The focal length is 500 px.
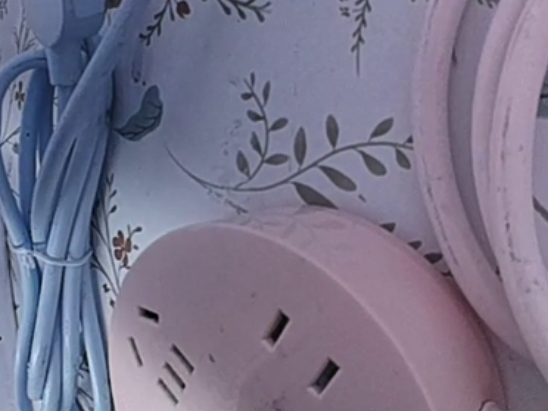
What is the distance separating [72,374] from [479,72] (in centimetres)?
18.3

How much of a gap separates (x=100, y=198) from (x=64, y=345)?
0.062 m

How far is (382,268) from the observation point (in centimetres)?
8.6

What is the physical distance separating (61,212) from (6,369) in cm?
15.2

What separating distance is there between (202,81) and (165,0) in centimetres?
3.3

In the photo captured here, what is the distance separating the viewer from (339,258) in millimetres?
85

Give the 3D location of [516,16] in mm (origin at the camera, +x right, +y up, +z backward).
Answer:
(42, 32, -75)

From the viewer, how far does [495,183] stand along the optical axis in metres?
0.076

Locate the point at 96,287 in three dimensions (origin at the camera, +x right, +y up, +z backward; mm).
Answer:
(-70, -33, -190)

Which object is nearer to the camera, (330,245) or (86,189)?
(330,245)

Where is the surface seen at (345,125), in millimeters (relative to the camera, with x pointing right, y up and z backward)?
(16, 18, -110)

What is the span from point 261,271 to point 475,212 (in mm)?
41

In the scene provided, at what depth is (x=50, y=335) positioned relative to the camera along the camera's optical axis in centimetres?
18.0

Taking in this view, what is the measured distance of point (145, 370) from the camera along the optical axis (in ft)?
0.391

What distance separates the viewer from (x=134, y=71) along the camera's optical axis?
0.159 metres

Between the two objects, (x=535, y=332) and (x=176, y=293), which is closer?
(x=535, y=332)

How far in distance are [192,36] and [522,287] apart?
111 millimetres

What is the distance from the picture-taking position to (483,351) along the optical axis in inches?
3.37

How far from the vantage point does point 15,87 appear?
23.1 centimetres

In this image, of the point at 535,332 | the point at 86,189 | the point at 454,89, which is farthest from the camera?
the point at 86,189

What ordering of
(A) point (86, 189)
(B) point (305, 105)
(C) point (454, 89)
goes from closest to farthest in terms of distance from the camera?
1. (C) point (454, 89)
2. (B) point (305, 105)
3. (A) point (86, 189)

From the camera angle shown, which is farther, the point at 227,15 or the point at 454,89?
the point at 227,15

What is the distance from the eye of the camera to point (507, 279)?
7.3 cm
